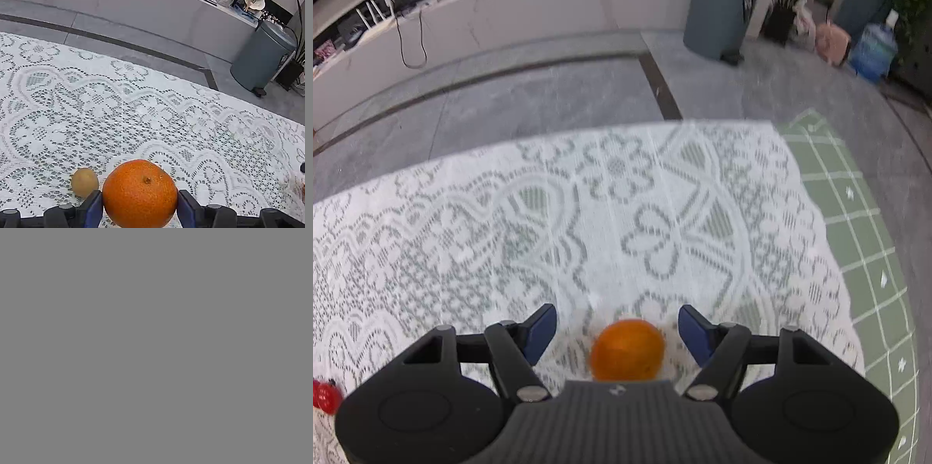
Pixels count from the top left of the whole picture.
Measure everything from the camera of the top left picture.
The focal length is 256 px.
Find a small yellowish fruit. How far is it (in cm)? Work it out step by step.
Location: (85, 181)
Edges: (72, 190), (96, 173)
Apparent size = sqrt((96 - 72)^2 + (190 - 173)^2) = 29 px
Real size: about 2.7 cm
Depth = focal length * real size / apparent size = 256 * 2.7 / 29 = 23.8 cm
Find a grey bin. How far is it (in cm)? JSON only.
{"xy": [261, 58], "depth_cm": 130.9}
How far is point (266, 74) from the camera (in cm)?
135.8
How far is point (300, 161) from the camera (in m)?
0.419
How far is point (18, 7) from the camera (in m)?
1.145
